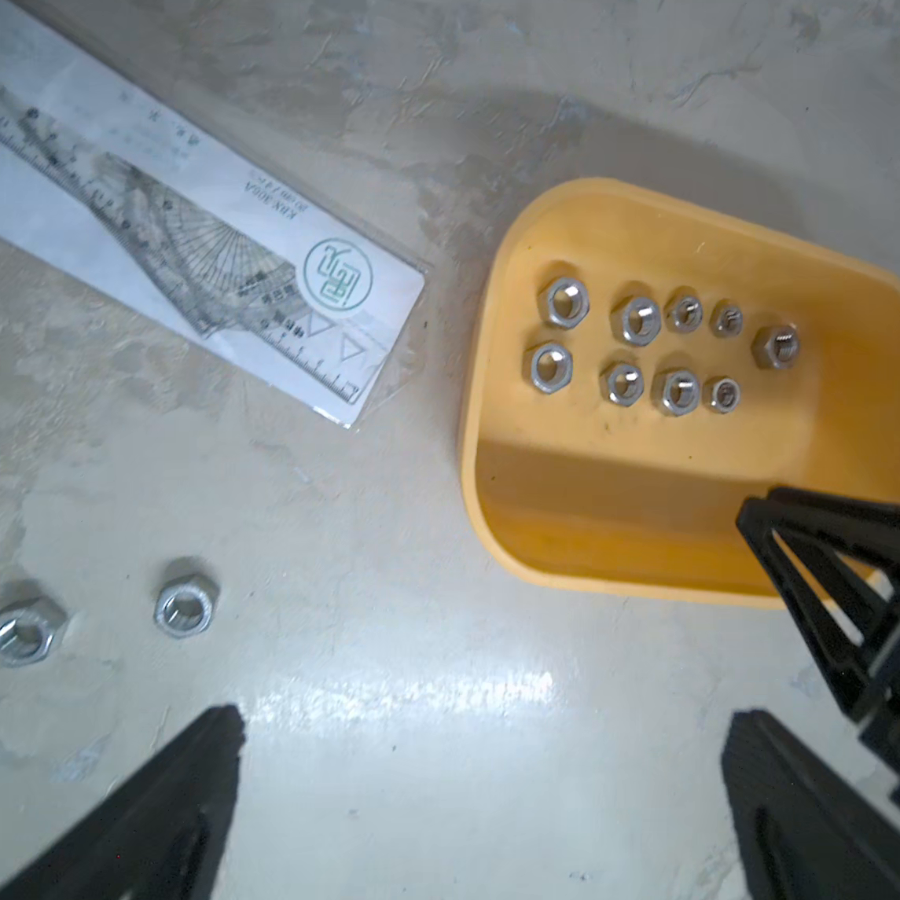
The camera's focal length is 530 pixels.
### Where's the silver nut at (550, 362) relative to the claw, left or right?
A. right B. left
A

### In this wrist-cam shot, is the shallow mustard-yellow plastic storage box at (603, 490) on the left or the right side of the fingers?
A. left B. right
B

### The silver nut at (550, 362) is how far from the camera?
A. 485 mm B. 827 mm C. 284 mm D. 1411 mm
C

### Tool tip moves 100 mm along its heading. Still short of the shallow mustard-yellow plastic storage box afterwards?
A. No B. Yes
B

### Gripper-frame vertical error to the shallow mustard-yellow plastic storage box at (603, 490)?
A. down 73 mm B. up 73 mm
A

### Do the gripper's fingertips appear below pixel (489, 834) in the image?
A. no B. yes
A

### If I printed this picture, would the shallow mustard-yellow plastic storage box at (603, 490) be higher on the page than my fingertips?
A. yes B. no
A

